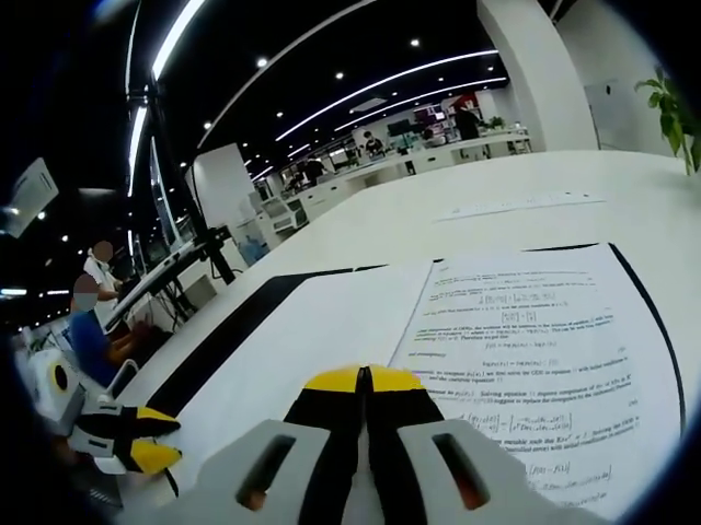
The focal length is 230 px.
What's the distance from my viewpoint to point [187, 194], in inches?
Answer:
16.2 in
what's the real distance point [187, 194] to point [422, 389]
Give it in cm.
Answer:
58.1 cm
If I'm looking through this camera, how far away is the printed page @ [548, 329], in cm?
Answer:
9.5 cm
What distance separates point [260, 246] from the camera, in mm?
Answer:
3693 mm
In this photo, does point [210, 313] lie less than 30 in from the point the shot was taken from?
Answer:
Yes
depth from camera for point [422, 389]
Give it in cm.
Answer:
8.0 cm
